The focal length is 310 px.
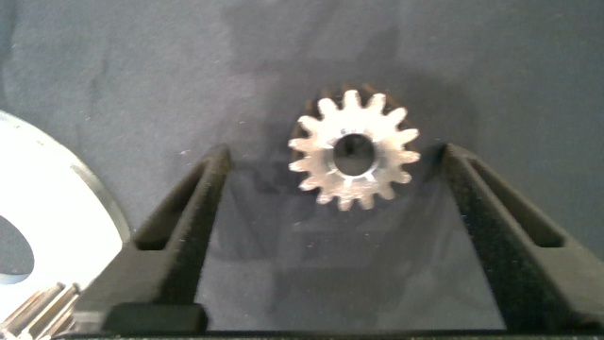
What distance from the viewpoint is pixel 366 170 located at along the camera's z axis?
127mm

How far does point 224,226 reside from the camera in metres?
0.145

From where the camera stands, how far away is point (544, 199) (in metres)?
0.132

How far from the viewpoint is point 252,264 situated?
155mm

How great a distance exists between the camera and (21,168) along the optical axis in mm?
127

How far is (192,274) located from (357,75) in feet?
0.286

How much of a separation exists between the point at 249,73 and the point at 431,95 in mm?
70

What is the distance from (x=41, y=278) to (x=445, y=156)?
0.199 metres

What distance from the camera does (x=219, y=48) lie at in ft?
0.373

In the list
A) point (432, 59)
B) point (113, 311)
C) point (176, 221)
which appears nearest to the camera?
point (113, 311)

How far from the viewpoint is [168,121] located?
0.412 ft

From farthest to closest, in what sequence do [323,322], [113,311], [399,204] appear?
[323,322]
[399,204]
[113,311]

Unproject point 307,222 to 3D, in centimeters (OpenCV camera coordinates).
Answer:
(0.0, 2.4, 14.3)

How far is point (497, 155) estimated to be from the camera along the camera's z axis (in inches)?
4.93

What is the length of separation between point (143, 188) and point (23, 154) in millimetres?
47

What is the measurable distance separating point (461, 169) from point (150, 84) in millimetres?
122

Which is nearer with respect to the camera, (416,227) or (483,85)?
(483,85)

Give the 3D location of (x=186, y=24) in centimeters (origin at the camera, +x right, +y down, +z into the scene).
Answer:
(-4.4, -5.3, 11.1)

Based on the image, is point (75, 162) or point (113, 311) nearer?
point (113, 311)

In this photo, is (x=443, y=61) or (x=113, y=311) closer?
(x=113, y=311)

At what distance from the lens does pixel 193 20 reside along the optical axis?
0.362 ft

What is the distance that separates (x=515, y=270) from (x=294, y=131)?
3.36 inches

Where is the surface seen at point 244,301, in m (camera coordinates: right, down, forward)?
(-0.033, 0.071, 0.165)
